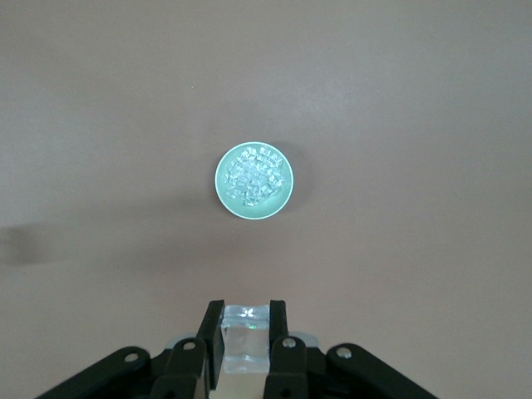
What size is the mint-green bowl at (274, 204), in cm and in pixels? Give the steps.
Real size ≈ 13.5 cm
Edge pixels: (215, 180), (293, 180)
Apparent size = 293 - 215 = 78 px
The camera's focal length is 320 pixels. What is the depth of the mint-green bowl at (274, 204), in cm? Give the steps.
Depth = focal length · real size / apparent size = 320 · 13.5 / 78 = 55.4 cm
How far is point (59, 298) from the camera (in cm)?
64.8
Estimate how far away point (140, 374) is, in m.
0.106
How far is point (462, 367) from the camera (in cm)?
67.7
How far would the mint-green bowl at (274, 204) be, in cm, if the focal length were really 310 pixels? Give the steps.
Depth = focal length · real size / apparent size = 310 · 13.5 / 78 = 53.7 cm
